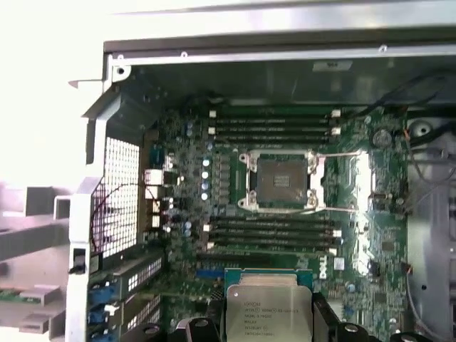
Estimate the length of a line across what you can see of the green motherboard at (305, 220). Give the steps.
Physical size ≈ 29.7 cm
Edge pixels: (150, 217), (406, 223)
Apparent size = √((406 - 150)² + (223 - 217)²) = 256 px
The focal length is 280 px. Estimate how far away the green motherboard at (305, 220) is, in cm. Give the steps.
Depth = focal length · physical size / apparent size = 280 · 29.7 / 256 = 32.5 cm
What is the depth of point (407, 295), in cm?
30.3
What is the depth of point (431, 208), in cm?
32.8
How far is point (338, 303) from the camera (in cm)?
32.1
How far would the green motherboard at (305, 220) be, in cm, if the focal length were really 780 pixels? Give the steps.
Depth = focal length · physical size / apparent size = 780 · 29.7 / 256 = 90.5 cm
